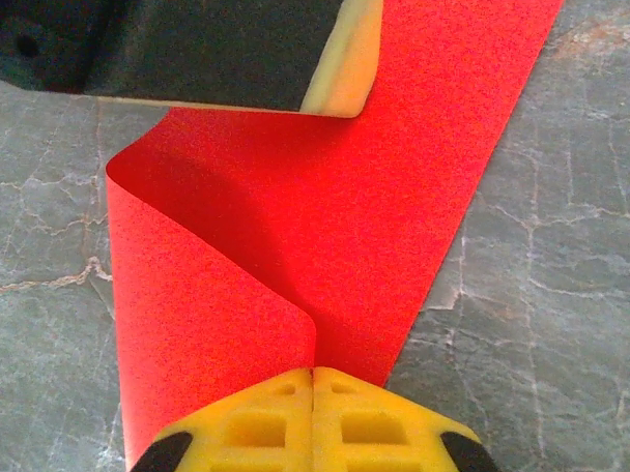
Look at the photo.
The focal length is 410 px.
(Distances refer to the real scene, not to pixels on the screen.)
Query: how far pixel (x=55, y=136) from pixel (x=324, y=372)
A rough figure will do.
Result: 13 cm
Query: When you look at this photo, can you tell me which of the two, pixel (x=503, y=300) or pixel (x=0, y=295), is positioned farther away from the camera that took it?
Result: Pixel (x=0, y=295)
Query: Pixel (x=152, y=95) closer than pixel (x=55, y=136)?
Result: Yes
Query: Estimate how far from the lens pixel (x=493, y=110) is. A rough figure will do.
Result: 10 cm
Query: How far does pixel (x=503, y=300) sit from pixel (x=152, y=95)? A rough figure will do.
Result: 8 cm
